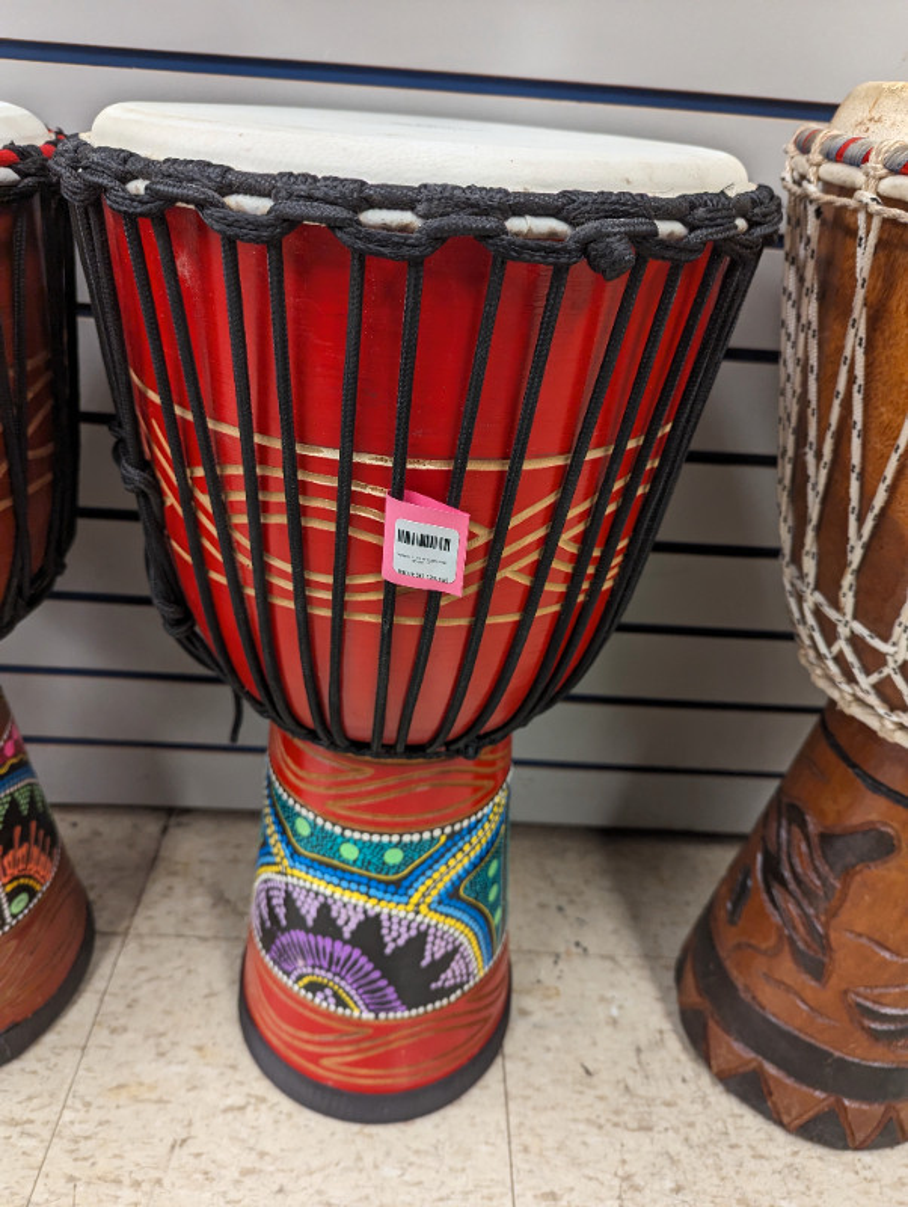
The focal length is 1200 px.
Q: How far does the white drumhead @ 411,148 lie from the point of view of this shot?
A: Its depth is about 0.565 m.
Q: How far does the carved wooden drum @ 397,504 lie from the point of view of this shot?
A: Its depth is about 0.619 m.
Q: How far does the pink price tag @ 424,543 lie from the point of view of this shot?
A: Its depth is about 0.628 m.
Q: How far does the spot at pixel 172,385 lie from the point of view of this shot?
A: Its depth is about 0.647 m.
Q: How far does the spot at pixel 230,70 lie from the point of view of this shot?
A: Its depth is about 0.880 m.
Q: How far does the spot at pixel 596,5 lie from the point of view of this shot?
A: Its depth is about 0.863 m.
